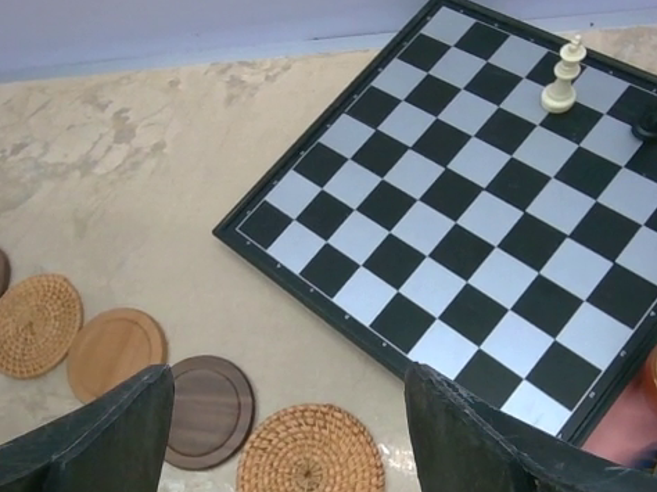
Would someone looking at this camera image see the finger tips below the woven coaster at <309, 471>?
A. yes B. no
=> B
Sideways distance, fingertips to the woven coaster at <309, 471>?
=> 1.5cm right.
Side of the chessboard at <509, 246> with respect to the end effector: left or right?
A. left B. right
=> B
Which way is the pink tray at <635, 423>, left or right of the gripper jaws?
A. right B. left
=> A
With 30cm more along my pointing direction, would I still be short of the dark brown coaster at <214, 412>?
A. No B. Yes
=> A
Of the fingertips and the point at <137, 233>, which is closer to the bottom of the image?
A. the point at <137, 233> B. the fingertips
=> B
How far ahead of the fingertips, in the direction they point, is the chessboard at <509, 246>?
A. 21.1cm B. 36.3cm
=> A
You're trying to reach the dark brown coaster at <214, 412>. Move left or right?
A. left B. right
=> A
